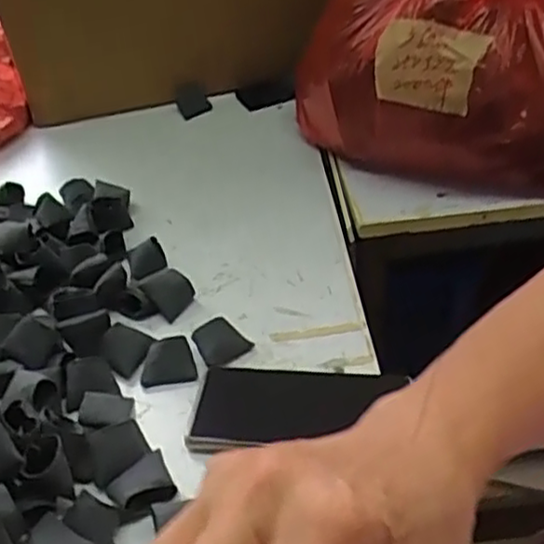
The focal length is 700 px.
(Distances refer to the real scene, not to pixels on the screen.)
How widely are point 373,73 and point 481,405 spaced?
0.48 metres

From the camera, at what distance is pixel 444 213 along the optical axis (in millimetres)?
691

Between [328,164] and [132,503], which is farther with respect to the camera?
[328,164]

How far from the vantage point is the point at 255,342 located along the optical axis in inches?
22.98

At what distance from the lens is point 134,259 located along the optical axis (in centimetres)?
65.9

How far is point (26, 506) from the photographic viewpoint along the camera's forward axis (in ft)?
1.51

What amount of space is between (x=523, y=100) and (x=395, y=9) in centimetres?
14.9

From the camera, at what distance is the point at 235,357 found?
568mm

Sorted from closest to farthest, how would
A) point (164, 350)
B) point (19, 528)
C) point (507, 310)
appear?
point (507, 310)
point (19, 528)
point (164, 350)

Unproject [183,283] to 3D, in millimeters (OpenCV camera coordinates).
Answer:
(-79, 10, 625)

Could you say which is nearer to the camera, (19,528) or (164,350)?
(19,528)

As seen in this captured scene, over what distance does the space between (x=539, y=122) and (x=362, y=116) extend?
6.80 inches

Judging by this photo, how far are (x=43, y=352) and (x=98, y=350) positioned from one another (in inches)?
1.82

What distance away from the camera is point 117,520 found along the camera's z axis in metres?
0.46

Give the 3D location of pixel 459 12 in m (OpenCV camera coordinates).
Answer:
(0.168, -0.233, 0.620)

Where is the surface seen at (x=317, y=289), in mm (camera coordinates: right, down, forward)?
(41, 16, 631)

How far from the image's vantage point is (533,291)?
13.68 inches

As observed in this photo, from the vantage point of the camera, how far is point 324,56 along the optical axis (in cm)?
71.2

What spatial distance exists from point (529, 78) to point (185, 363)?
396mm

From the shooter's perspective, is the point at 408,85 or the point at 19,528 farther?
the point at 408,85

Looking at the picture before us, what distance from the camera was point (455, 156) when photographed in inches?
26.52

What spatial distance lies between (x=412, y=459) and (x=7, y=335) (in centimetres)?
44.1

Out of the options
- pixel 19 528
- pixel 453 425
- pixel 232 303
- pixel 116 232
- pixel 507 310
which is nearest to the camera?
pixel 453 425
